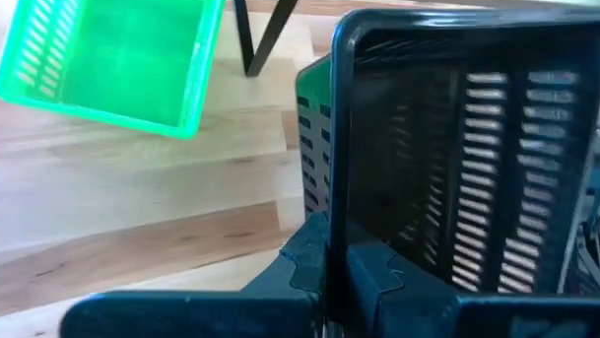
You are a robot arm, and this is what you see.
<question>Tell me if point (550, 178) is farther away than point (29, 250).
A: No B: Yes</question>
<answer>A</answer>
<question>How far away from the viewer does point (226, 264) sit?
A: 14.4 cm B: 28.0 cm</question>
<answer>B</answer>
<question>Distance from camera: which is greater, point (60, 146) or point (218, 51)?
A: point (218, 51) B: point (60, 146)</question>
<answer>A</answer>
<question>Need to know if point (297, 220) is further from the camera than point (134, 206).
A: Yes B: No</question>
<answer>A</answer>
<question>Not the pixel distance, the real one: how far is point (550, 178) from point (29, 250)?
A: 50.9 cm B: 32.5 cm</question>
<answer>B</answer>
